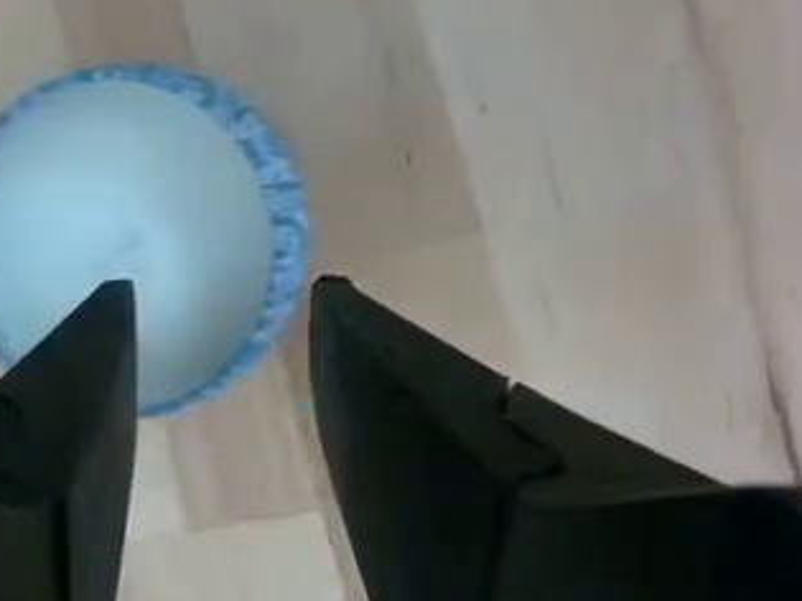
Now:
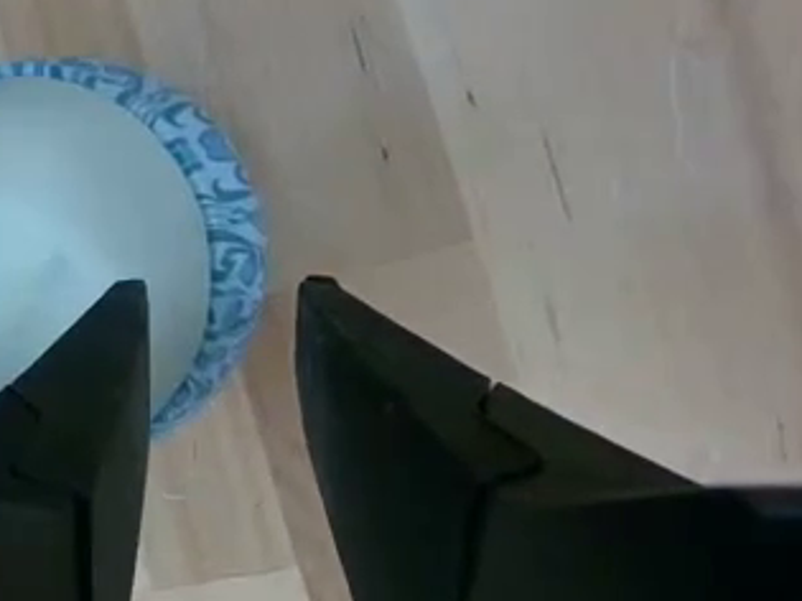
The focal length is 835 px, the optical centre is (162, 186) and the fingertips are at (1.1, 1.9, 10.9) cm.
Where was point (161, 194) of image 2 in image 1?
[230, 184]
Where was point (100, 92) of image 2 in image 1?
[184, 97]
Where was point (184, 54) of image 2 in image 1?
[236, 61]
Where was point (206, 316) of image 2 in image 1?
[265, 287]
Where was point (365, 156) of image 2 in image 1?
[392, 157]
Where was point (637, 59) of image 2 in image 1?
[626, 82]
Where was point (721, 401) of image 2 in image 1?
[683, 375]
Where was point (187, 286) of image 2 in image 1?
[248, 262]
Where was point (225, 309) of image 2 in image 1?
[281, 282]
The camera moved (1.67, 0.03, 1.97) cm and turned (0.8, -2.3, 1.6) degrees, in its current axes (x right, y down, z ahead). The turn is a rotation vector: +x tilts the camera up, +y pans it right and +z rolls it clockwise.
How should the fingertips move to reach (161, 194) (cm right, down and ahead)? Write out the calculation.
Match in image 1: (230, 184)
Lens distortion: small
Corrected for the turn = (230, 184) rotated by (-0.8, 2.3, -1.6) degrees = (264, 193)
Disparity in x = 264 − 161 = 103 px
Pixels from centre = 264 − 162 = 102 px
Depth = (focal length × move right − pixels from centre × move ahead) / disparity = (835 × 1.67 − 102 × 1.97) / 103 = (1394.45 − 200.94) / 103 = 1193.51 / 103 = 11.6 cm
Right of the camera = (x − centre x) × depth / focal length = (161 − 162) × 11.6 / 835 = 0.0 cm
Down from the camera = (y − centre y) × depth / focal length = (194 − 186) × 11.6 / 835 = 0.1 cm
From the fingertips = (right, down, depth) − fingertips = (0.0, 0.1, 11.6) − (1.1, 1.9, 10.9) = (-1.1, -1.8, 0.7) cm
Would closing now pinch that exact spot? maybe
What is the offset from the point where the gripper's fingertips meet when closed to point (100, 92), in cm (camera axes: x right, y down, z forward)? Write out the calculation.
Match in image 1: (184, 97)
Lens distortion: small
Corrected for the turn = (184, 97) rotated by (-0.8, 2.3, -1.6) degrees = (215, 108)
Disparity in x = 215 − 100 = 115 px
Pixels from centre = 215 − 162 = 53 px
Depth = (focal length × move right − pixels from centre × move ahead) / disparity = (835 × 1.67 − 53 × 1.97) / 115 = (1394.45 − 104.41) / 115 = 1290.04 / 115 = 11.2 cm
Right of the camera = (x − centre x) × depth / focal length = (100 − 162) × 11.2 / 835 = -0.8 cm
Down from the camera = (y − centre y) × depth / focal length = (92 − 186) × 11.2 / 835 = -1.3 cm
From the fingertips = (right, down, depth) − fingertips = (-0.8, -1.3, 11.2) − (1.1, 1.9, 10.9) = (-1.9, -3.2, 0.3) cm
Would closing now pinch that exact spot? no
